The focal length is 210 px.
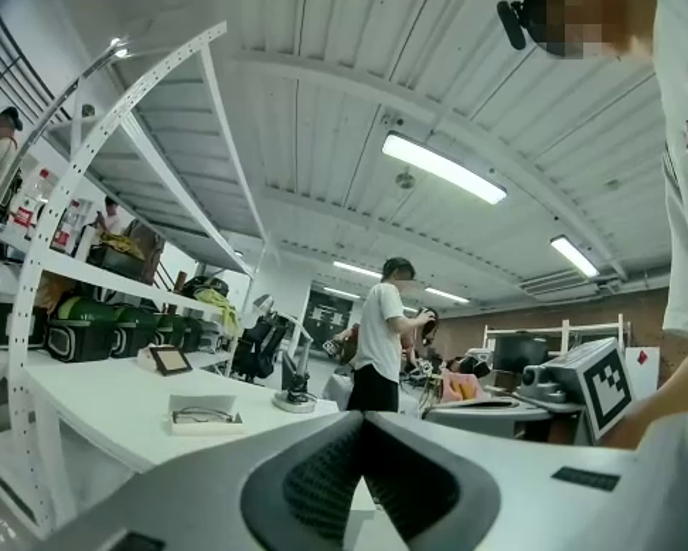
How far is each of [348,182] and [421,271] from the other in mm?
2651

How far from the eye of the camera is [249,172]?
2621mm

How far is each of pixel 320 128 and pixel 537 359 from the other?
5.01 metres

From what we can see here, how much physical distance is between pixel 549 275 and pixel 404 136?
374.1cm

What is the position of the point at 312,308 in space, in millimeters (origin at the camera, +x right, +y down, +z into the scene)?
(-680, 681, 4463)

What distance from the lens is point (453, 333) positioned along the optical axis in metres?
4.67

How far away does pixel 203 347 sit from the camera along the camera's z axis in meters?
1.55

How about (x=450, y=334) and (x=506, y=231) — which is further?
(x=450, y=334)

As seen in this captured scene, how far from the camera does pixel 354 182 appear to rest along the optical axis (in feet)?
8.44

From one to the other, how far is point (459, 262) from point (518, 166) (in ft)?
7.94

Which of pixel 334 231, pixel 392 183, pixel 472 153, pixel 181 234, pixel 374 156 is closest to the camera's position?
pixel 181 234

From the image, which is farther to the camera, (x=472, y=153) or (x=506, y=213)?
(x=506, y=213)

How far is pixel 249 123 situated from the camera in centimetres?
194.6

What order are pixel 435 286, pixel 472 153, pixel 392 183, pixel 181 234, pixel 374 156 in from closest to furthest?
1. pixel 181 234
2. pixel 472 153
3. pixel 374 156
4. pixel 392 183
5. pixel 435 286

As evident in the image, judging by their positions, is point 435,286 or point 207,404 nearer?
point 207,404

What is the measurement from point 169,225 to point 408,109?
1.80 meters

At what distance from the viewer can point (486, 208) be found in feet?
7.47

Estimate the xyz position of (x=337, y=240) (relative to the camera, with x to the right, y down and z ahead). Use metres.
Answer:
(-0.126, -0.686, 4.129)

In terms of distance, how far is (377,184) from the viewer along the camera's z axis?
2.52 meters

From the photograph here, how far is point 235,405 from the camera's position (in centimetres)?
52.6

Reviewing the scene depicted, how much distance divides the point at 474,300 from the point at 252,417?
531.2cm

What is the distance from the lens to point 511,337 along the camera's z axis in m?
3.55

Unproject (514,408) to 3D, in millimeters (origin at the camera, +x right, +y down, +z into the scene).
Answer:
(139, 106, 122)
